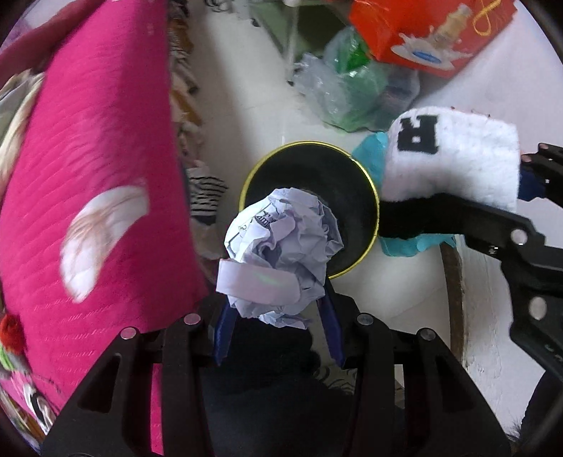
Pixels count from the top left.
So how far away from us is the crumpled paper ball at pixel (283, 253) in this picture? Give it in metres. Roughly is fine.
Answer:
Around 0.09 metres
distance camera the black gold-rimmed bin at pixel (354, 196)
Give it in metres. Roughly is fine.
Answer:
Around 0.44 metres
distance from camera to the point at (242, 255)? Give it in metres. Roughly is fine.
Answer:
Around 0.09 metres
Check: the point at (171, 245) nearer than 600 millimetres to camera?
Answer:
Yes
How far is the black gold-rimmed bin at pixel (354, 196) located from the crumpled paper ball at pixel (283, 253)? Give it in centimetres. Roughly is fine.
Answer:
Around 40 centimetres
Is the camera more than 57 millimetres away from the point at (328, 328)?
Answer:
Yes
